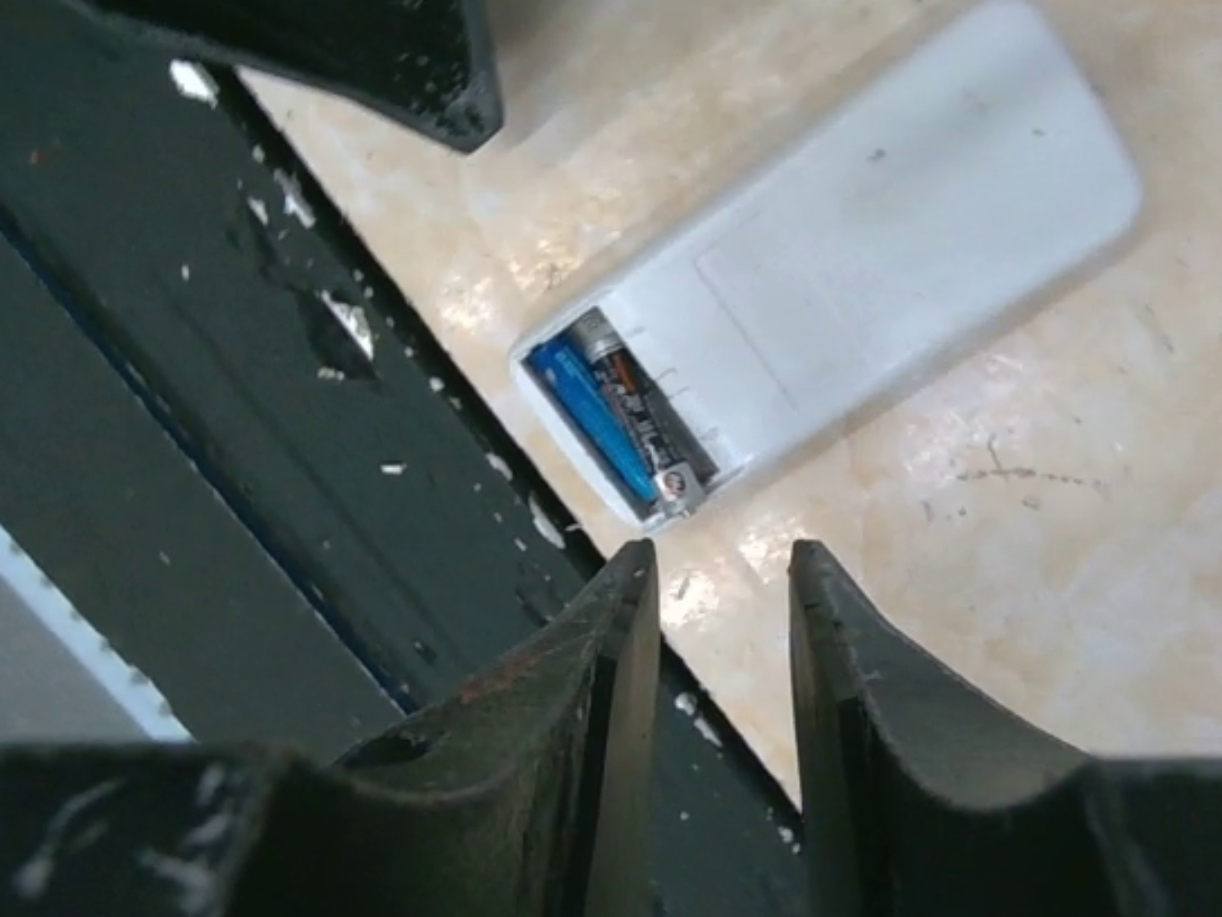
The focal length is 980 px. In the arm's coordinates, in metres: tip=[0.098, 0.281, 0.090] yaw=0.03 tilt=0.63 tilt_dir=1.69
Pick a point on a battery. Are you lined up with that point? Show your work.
Battery: at (634, 398)
Going straight down, the gripper lands at: (748, 447)
Error right in the image ≈ -0.025 m
Error up in the image ≈ 0.011 m
Image right, in the arm's axes = (cos(yaw), sin(yaw)) = (cos(0.03), sin(0.03)) = (1.000, 0.030)
Image up, in the arm's axes = (-sin(yaw), cos(yaw)) = (-0.030, 1.000)
Move = error right × image right + error up × image up = -0.025 × (1.000, 0.030) + 0.011 × (-0.030, 1.000) = (-0.025, 0.010) m
New position = tip + move = (0.098, 0.281) + (-0.025, 0.010) = (0.073, 0.291) m
Distance to move = √((-0.025)² + 0.010²) = 0.027 m
Lined up (within 0.02 m)? 0.027 ≥ 0.02, so no
